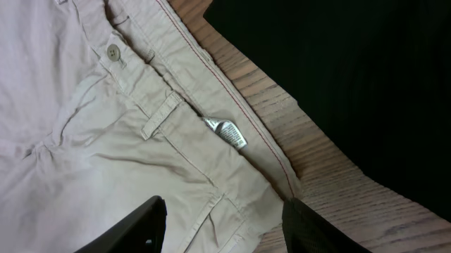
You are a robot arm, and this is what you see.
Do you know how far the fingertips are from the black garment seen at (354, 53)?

133 mm

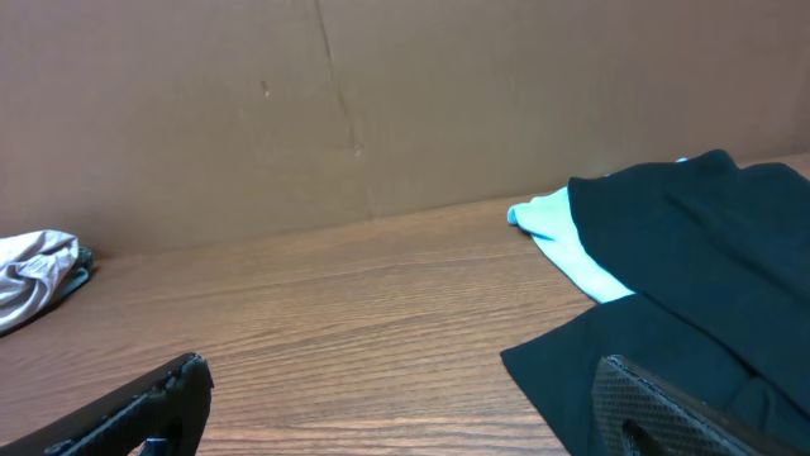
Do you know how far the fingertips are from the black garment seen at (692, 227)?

407 mm

